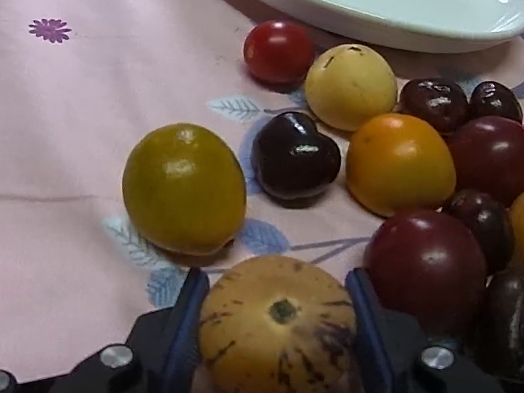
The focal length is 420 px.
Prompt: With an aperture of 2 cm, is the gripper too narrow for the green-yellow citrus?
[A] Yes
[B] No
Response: [A] Yes

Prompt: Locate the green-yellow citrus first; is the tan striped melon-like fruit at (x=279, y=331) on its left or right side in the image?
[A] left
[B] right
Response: [B] right

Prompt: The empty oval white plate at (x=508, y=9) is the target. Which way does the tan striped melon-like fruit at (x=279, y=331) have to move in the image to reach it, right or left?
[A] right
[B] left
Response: [A] right

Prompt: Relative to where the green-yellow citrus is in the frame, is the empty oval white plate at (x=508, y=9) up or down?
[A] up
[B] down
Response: [A] up

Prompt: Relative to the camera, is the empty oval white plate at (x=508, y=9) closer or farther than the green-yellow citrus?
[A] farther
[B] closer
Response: [A] farther

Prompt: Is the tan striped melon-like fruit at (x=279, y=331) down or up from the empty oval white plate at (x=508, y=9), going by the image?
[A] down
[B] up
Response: [A] down

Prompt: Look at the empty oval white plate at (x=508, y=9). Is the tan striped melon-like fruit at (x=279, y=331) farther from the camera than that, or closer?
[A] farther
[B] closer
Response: [B] closer

